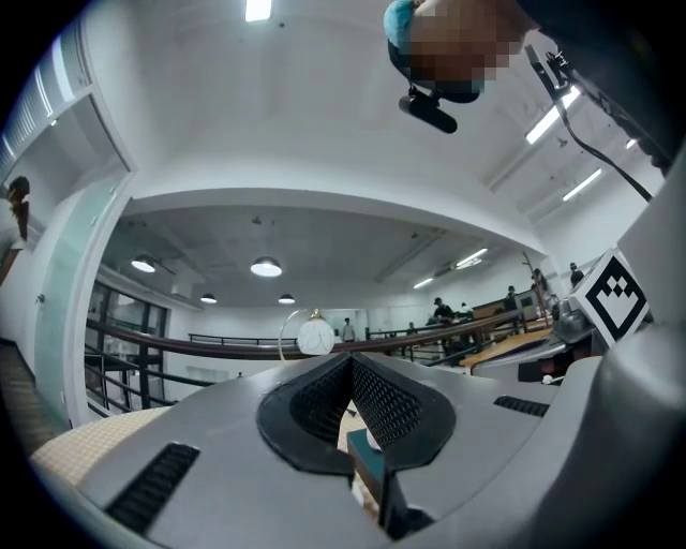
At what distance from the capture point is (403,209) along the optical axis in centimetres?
155.2

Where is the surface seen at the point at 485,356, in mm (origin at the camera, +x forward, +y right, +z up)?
(851, 943, -576)

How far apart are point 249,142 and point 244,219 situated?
151.3cm

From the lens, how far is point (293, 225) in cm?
301.5

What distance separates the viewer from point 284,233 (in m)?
3.17

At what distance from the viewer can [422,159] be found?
7.119ft

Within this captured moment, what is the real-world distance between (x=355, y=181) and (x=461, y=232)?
5.203 feet

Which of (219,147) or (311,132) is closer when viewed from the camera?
(219,147)

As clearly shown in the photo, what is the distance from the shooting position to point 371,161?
1.73m

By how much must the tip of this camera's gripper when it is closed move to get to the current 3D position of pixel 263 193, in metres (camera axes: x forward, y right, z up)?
(1.102, -0.726, 0.729)

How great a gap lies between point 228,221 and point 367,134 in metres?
2.77

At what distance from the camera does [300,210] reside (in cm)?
269.1

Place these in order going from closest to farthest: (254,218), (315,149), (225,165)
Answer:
(225,165), (315,149), (254,218)

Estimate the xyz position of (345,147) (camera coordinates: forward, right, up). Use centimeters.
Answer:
(172.3, -2.8, 155.5)

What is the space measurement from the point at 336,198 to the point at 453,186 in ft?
6.83

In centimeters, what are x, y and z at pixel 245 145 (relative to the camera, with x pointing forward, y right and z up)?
(137.4, -114.5, 143.9)

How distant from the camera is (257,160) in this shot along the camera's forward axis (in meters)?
1.31

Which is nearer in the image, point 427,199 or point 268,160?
point 268,160

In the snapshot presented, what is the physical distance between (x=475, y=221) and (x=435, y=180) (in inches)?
31.77

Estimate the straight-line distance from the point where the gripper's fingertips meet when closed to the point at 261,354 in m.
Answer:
0.91

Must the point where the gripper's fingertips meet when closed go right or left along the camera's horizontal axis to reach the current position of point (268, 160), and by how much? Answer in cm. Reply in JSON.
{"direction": "left", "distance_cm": 79.7}

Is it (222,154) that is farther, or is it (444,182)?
(444,182)

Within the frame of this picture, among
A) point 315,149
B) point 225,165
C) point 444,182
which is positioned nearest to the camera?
point 225,165

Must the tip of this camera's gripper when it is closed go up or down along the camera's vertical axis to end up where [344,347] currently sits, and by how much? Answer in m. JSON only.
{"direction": "down", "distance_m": 0.385}

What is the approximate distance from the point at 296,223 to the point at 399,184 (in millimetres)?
2035

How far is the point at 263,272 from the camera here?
8.666 feet

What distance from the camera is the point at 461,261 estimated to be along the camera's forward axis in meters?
4.89
